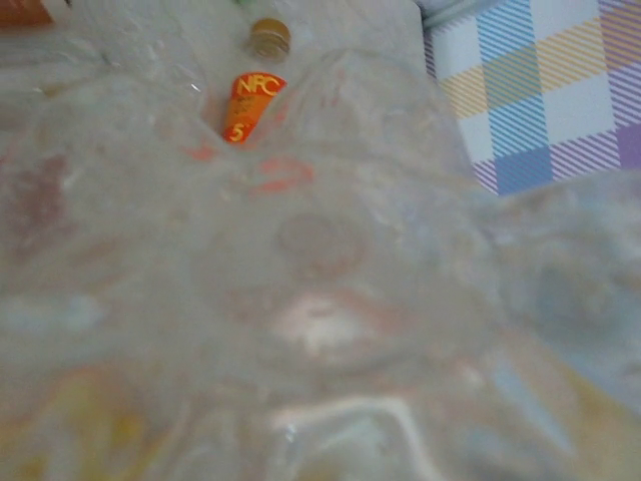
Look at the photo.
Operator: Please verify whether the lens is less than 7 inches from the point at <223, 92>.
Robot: no
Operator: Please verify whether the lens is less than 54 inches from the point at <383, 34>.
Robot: yes
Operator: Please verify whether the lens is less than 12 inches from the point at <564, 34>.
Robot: no
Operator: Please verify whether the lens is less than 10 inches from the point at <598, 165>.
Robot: no
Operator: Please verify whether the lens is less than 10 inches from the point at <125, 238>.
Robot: yes
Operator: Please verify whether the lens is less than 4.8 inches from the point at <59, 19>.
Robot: no
